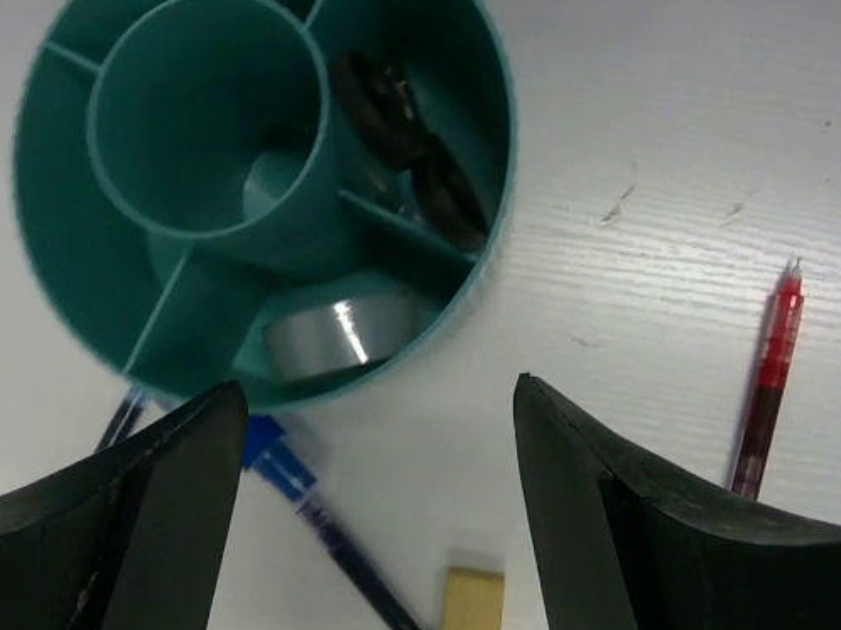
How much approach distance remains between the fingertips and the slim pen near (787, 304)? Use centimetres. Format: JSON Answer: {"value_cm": 7.2}
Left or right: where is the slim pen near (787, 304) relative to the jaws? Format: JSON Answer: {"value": "right"}
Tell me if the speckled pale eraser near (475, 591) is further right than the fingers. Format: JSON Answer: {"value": true}
